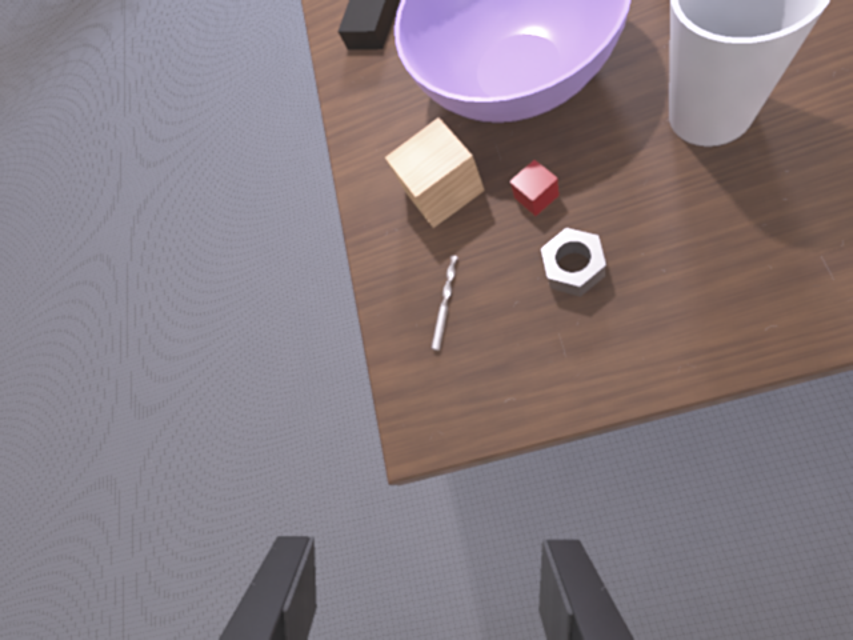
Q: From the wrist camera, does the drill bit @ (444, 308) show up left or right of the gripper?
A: I'm going with right.
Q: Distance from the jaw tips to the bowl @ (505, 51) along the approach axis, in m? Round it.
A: Still 0.36 m.
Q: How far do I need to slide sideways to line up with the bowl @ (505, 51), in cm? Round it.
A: 6 cm to the right, more or less.
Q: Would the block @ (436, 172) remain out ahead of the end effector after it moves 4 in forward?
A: Yep
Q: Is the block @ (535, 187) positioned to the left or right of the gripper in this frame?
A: Right.
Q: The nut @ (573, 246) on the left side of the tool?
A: Nope
